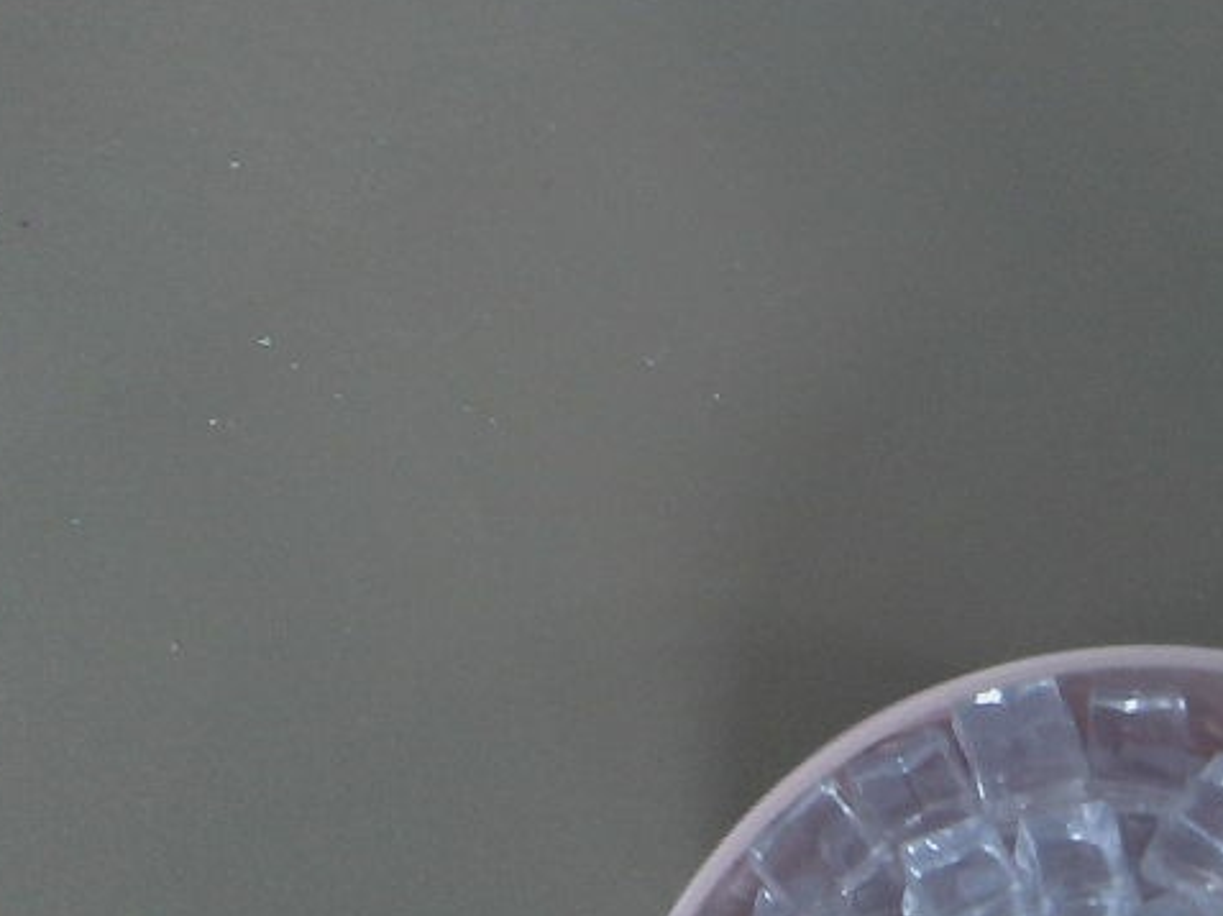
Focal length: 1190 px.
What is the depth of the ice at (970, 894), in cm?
24.8
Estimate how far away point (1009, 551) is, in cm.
30.8
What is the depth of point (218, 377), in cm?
31.5
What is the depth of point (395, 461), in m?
0.312
